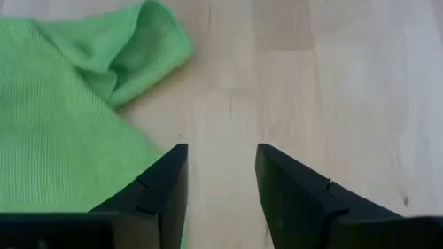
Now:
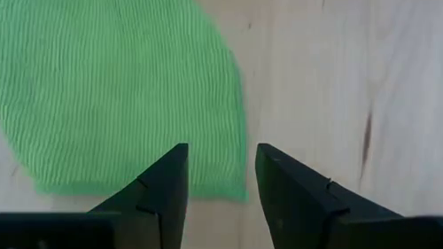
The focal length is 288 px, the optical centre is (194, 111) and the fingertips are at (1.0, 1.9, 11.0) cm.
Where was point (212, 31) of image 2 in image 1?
[149, 146]
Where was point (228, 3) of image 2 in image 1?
[160, 121]
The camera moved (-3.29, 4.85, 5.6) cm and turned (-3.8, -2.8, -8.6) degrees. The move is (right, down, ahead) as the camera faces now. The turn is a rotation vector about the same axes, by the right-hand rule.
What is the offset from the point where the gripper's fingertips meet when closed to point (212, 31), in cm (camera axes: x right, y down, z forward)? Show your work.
In image 1: (149, 146)
Lens distortion: small
Corrected for the turn = (149, 146) rotated by (3.8, 2.8, 8.6) degrees = (160, 121)
Parallax in y = 121 - 31 = 90 px
Pixels from centre = 121 - 111 = 10 px
Depth = (focal length × move down - pixels from centre × move ahead) / parallax = (288 × 4.85 - 10 × 5.6) / 90 = (1396.8 - 56) / 90 = 1340.8 / 90 = 14.9 cm
Right of the camera = (x - centre x) × depth / focal length = (212 - 194) × 14.9 / 288 = 0.9 cm
Down from the camera = (y - centre y) × depth / focal length = (31 - 111) × 14.9 / 288 = -4.1 cm
From the fingertips = (right, down, depth) - fingertips = (0.9, -4.1, 14.9) - (1.0, 1.9, 11.0) = (-0.1, -6.0, 3.9) cm
Would closing now pinch that exact spot? no
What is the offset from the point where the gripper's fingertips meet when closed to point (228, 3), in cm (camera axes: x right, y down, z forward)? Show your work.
In image 1: (160, 121)
Lens distortion: small
Corrected for the turn = (160, 121) rotated by (3.8, 2.8, 8.6) degrees = (174, 98)
Parallax in y = 98 - 3 = 95 px
Pixels from centre = 98 - 111 = -13 px
Depth = (focal length × move down - pixels from centre × move ahead) / parallax = (288 × 4.85 - (-13) × 5.6) / 95 = (1396.8 - (-72.8)) / 95 = 1469.6 / 95 = 15.5 cm
Right of the camera = (x - centre x) × depth / focal length = (228 - 194) × 15.5 / 288 = 1.8 cm
Down from the camera = (y - centre y) × depth / focal length = (3 - 111) × 15.5 / 288 = -5.8 cm
From the fingertips = (right, down, depth) - fingertips = (1.8, -5.8, 15.5) - (1.0, 1.9, 11.0) = (0.8, -7.7, 4.5) cm
Would closing now pinch that exact spot? no
